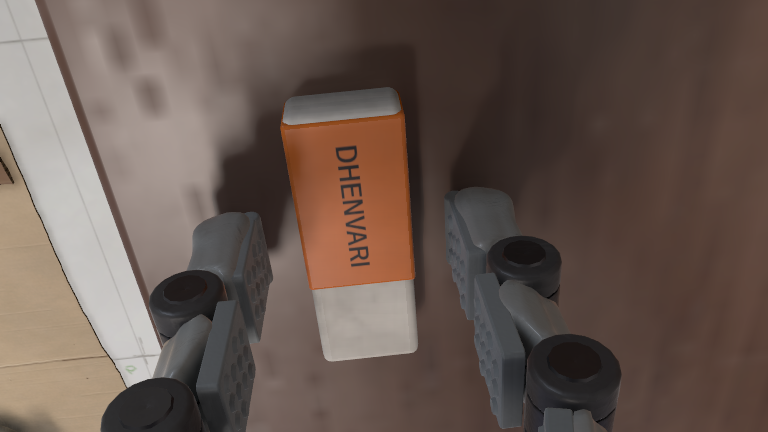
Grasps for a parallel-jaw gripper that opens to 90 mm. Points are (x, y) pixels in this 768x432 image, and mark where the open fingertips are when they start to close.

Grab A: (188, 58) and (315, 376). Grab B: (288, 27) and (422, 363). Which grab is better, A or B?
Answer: B

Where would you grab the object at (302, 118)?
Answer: [[345, 40], [364, 360]]

